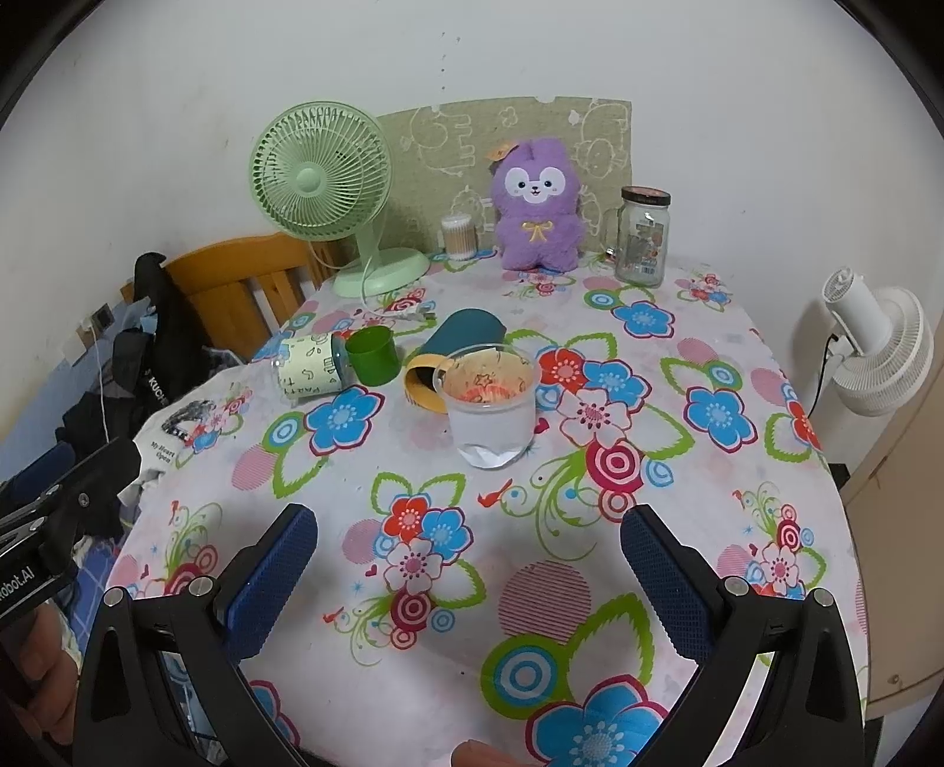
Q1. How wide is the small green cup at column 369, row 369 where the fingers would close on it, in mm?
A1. 48 millimeters

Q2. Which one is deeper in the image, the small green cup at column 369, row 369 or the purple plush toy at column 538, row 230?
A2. the purple plush toy

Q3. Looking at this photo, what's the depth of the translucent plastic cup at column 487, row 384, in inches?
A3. 11.7 inches

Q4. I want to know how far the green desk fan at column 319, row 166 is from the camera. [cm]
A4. 36.4 centimeters

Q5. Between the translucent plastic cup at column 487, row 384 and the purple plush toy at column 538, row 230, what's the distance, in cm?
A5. 31.6 centimeters

